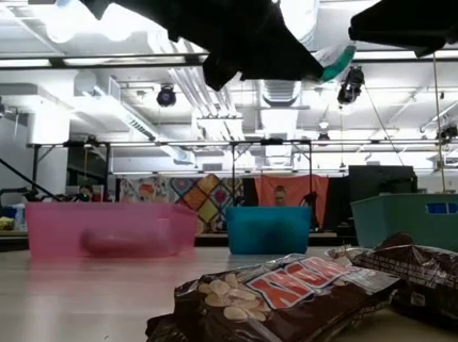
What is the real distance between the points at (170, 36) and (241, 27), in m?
0.10
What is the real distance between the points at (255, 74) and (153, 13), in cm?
10.3
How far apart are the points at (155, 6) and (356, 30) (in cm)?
18.1
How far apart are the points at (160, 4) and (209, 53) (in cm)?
5.8
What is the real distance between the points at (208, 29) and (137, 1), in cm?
6.3
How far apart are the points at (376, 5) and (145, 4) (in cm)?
19.2
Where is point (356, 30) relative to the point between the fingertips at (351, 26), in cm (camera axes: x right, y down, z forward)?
0.7, -0.2, 1.3
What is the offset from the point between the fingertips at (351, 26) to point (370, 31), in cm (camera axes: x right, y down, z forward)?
2.1, -0.1, 1.2
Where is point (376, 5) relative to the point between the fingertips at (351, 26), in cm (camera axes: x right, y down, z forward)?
1.3, -0.4, -2.7
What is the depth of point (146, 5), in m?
0.29
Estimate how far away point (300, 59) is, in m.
0.33
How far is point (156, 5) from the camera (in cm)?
29.4
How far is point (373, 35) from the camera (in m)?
0.33
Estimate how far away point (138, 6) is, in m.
0.30
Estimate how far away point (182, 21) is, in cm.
29.8
